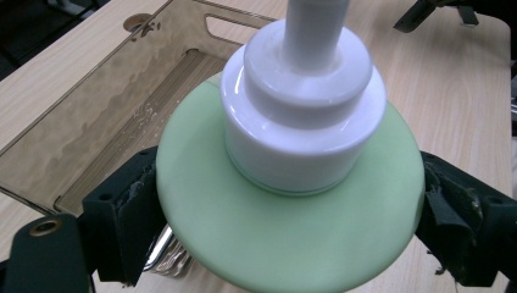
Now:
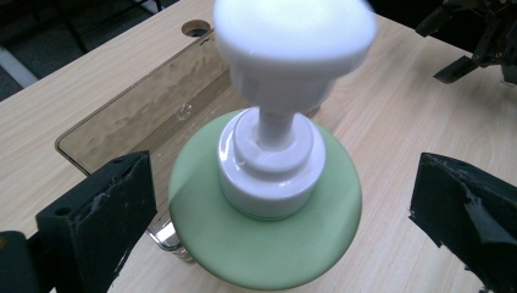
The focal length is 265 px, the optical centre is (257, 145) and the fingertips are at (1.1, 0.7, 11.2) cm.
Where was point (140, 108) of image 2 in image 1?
[88, 116]
